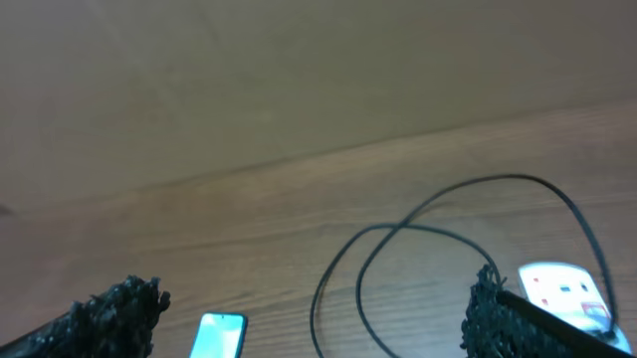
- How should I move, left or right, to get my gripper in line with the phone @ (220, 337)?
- left
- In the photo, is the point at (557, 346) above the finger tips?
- no
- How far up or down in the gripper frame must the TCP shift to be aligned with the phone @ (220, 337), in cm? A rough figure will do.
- down: 31 cm
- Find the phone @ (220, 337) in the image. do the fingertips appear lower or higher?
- higher
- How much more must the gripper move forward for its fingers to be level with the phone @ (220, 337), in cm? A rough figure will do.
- 24 cm
